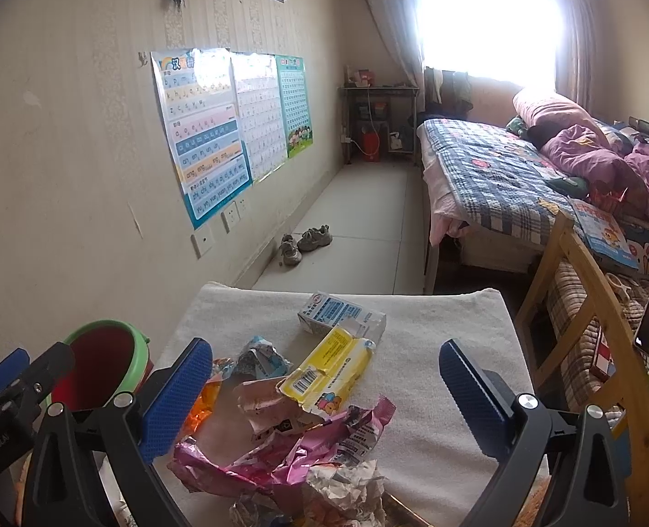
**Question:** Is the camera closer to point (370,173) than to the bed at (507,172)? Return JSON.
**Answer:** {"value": false}

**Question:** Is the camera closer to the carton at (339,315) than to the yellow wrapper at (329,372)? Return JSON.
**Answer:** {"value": false}

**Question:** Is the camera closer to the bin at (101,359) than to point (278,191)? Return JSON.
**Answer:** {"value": true}

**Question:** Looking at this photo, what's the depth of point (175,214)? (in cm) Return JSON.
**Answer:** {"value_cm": 74.7}

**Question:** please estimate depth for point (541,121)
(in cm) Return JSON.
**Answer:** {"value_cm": 110.1}

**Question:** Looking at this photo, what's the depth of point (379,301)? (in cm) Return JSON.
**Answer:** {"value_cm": 43.8}

